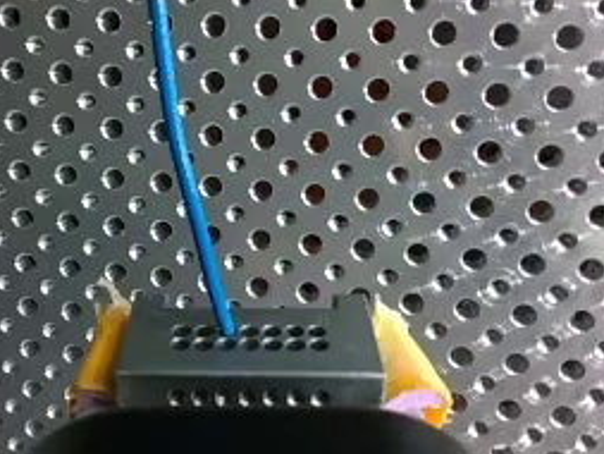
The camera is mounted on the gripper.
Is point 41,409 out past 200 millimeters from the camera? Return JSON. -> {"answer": true}
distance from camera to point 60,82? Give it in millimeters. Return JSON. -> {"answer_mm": 274}
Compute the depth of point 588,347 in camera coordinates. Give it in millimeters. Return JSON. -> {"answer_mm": 279}
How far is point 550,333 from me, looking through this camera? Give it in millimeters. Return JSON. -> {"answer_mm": 279}
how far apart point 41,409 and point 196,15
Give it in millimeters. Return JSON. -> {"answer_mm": 187}
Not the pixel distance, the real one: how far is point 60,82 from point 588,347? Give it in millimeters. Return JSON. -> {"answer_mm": 224}
